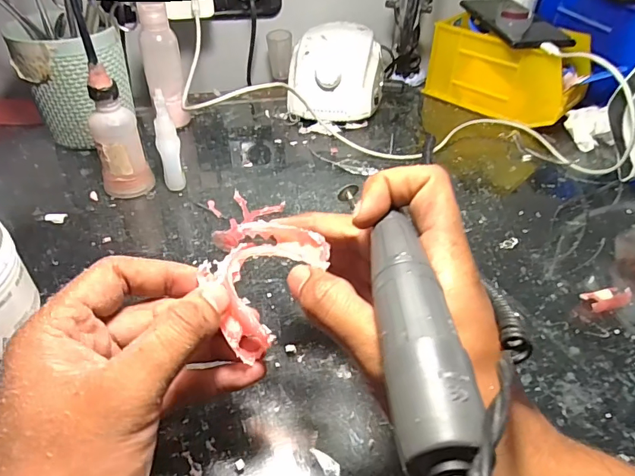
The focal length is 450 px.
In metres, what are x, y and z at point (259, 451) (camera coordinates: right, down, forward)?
(-0.031, 0.115, 0.239)

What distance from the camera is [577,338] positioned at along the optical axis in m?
0.303

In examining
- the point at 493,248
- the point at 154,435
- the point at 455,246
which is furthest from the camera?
the point at 493,248

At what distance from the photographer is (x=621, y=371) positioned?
28.4 centimetres

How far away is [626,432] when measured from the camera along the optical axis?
0.254 meters

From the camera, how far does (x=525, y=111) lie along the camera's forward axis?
1.705 ft

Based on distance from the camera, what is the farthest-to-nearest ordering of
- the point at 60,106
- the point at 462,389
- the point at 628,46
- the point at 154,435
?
1. the point at 628,46
2. the point at 60,106
3. the point at 154,435
4. the point at 462,389

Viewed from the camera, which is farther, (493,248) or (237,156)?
(237,156)

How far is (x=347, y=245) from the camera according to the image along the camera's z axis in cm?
23.0

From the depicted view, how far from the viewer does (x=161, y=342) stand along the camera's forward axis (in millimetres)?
169

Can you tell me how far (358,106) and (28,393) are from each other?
429 millimetres

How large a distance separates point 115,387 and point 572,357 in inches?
10.73

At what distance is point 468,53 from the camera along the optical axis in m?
0.533

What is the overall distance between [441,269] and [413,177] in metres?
0.044

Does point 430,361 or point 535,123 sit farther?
point 535,123

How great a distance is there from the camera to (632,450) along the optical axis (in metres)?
0.246

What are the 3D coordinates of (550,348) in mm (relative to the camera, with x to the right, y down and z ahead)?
(154, 73, 295)

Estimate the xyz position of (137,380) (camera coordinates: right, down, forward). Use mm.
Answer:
(-64, 51, 160)

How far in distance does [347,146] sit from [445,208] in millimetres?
298

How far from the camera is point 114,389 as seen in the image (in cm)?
15.5

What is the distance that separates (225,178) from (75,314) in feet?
0.877

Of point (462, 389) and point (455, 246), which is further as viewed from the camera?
point (455, 246)

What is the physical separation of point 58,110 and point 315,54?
267 mm
